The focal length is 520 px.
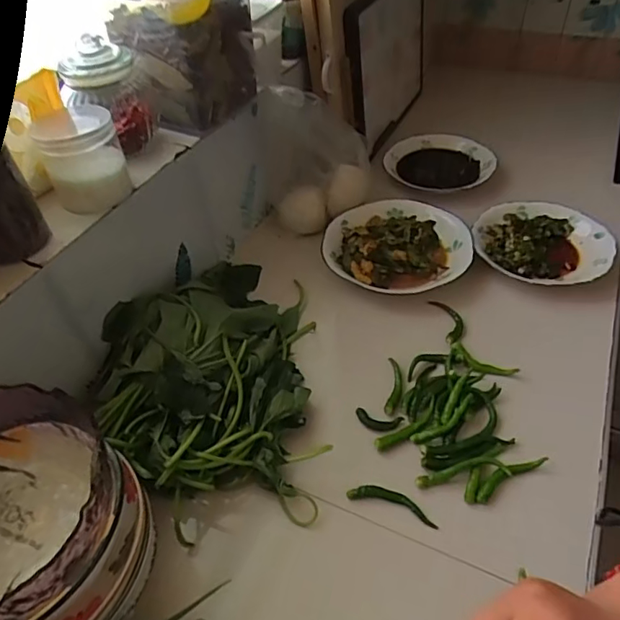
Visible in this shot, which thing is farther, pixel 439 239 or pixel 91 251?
pixel 439 239

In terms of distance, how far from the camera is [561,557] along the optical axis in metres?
0.482

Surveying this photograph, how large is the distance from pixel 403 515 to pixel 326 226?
47.7cm

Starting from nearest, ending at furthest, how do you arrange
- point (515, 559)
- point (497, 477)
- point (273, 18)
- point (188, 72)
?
point (515, 559)
point (497, 477)
point (188, 72)
point (273, 18)

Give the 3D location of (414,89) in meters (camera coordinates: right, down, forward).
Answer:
(0.225, -0.474, 1.113)

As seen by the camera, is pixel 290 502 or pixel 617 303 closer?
pixel 290 502

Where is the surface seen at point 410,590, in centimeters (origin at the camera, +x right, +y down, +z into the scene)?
(9.2, 25.8, 47.6)

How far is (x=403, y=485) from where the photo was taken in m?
0.535

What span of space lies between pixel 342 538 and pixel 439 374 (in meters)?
0.238

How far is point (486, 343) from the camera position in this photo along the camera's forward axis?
71.6 centimetres

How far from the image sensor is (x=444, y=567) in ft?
1.592

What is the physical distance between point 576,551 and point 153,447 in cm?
42.0

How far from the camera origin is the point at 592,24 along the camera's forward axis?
1138 millimetres

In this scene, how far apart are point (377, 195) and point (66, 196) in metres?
0.484

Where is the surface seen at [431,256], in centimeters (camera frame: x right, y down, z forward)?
(18.0, -8.0, 77.0)

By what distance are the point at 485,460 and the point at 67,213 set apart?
52.6 cm

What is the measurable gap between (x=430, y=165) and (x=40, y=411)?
754mm

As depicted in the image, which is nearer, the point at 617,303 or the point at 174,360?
the point at 174,360

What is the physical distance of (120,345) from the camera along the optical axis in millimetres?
612

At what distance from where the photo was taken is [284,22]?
79.5 cm

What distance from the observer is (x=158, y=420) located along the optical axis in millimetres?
541

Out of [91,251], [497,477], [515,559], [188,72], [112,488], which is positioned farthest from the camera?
[91,251]

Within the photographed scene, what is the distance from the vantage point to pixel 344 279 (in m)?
0.729
